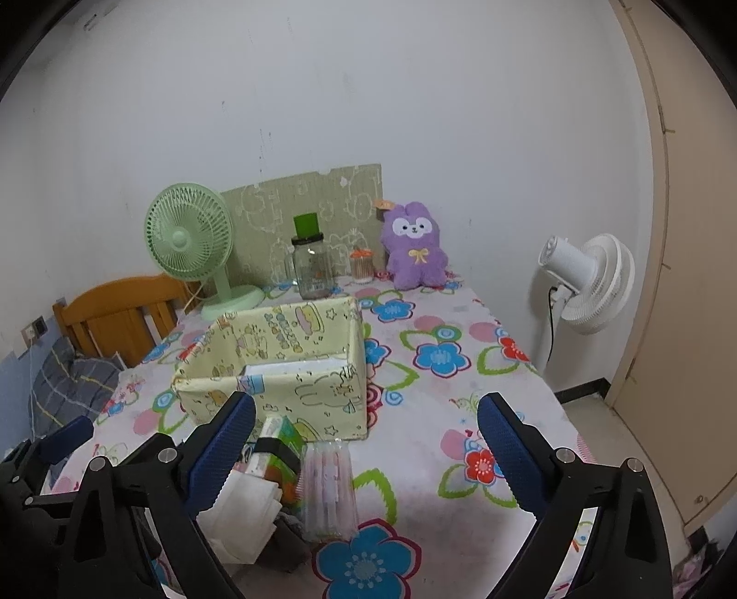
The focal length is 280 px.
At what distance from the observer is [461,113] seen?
561 millimetres

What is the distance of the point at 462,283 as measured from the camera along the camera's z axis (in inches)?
24.29

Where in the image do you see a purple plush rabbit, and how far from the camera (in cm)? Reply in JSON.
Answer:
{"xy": [417, 246], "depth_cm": 59.6}

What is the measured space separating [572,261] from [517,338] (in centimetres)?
37.5

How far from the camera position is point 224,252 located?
52.4 centimetres

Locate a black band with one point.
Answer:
(276, 447)

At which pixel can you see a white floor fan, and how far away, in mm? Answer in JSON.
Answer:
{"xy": [585, 281], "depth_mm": 564}

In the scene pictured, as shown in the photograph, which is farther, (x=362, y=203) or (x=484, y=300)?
(x=484, y=300)

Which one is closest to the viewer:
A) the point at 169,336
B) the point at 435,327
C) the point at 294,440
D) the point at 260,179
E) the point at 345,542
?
the point at 345,542

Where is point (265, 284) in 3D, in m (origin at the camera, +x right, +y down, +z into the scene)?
(-0.285, -0.086, 0.759)

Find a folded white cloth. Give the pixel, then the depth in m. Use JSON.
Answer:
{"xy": [244, 511], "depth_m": 0.154}

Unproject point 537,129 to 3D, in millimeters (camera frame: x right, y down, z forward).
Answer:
(486, -529, 564)

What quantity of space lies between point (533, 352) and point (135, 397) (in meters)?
1.144

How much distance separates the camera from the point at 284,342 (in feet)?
1.247

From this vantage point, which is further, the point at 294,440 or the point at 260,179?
the point at 260,179

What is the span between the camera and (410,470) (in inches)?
9.33

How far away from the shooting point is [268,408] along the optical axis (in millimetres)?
248

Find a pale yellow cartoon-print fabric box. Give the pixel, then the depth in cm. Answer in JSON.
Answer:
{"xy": [285, 364], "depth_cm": 38.9}

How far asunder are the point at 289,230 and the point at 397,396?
0.539 meters

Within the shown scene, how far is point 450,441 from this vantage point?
0.852ft

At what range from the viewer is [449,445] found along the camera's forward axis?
256 mm

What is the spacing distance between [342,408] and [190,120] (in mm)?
818
